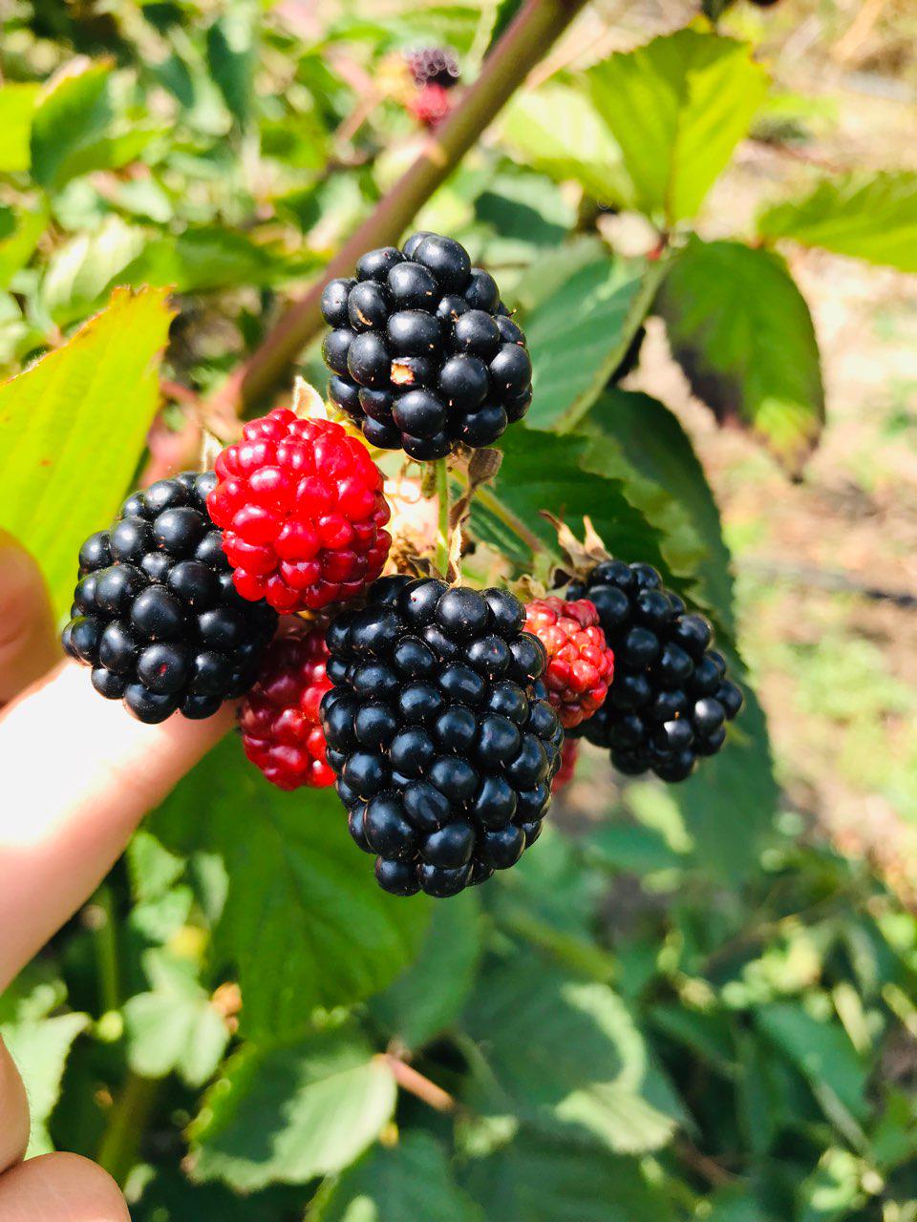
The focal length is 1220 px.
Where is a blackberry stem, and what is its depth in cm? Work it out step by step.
Location: (443, 517)
Edges: (441, 458), (446, 579)
Apparent size = sqrt((446 - 441)^2 + (579 - 458)^2) = 121 px
Actual size ≈ 1.2 cm
Distance = focal length * actual size / apparent size = 1220 * 1.2 / 121 = 12.1 cm
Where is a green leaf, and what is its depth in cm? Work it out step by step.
Location: (288, 893)
Edges: (201, 765), (362, 998)
Apparent size = sqrt((362 - 201)^2 + (998 - 765)^2) = 283 px
Actual size ≈ 3.7 cm
Distance = focal length * actual size / apparent size = 1220 * 3.7 / 283 = 16.0 cm
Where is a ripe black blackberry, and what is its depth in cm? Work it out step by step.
Location: (439, 733)
Edges: (424, 579), (454, 893)
Apparent size = sqrt((454 - 424)^2 + (893 - 579)^2) = 315 px
Actual size ≈ 2.8 cm
Distance = focal length * actual size / apparent size = 1220 * 2.8 / 315 = 10.8 cm
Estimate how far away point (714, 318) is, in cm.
17.0
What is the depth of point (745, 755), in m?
0.204
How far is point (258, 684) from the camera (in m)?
0.130
